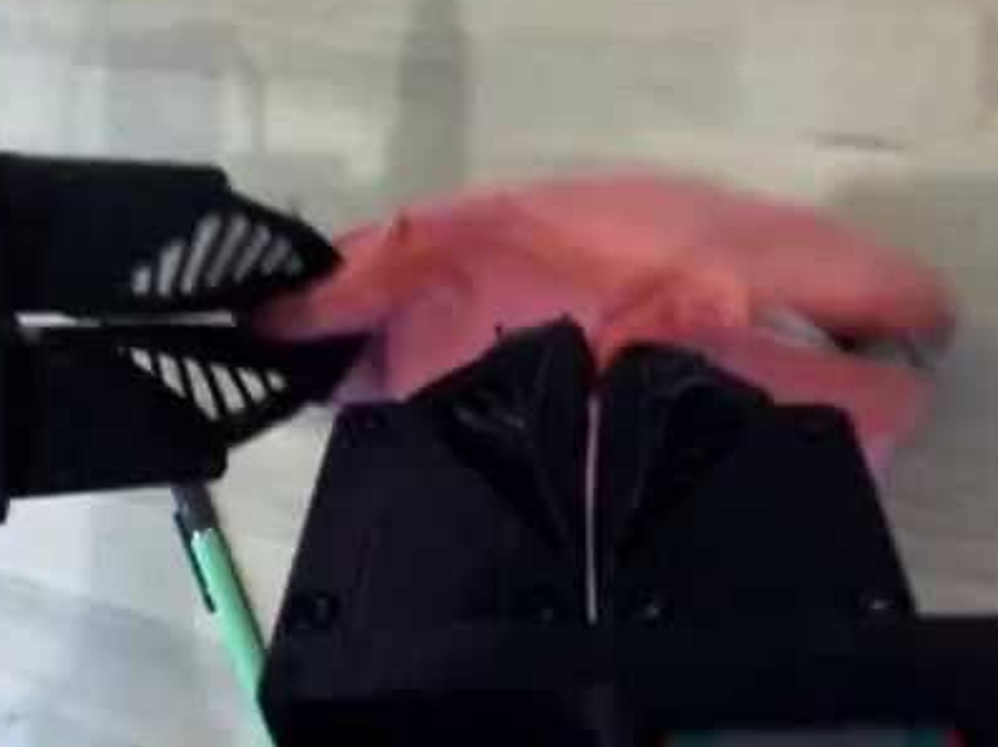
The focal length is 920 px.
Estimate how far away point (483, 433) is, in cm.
15.0
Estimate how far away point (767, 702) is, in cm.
9.8
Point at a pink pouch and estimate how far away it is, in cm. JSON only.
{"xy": [793, 267], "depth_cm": 25.8}
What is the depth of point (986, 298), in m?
0.29
